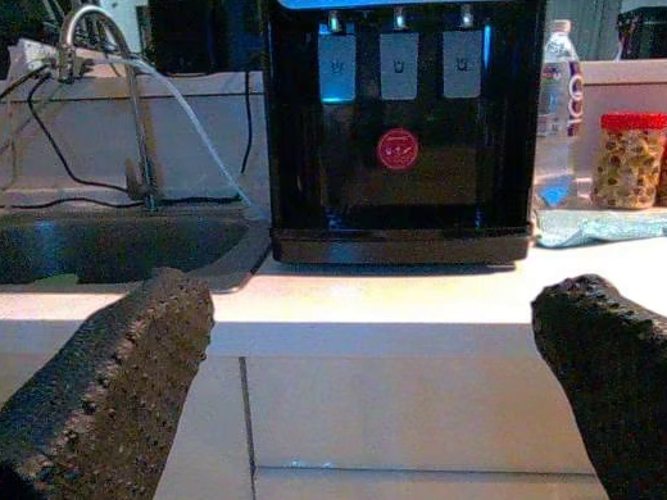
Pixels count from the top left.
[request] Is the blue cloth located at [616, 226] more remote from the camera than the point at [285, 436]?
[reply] yes
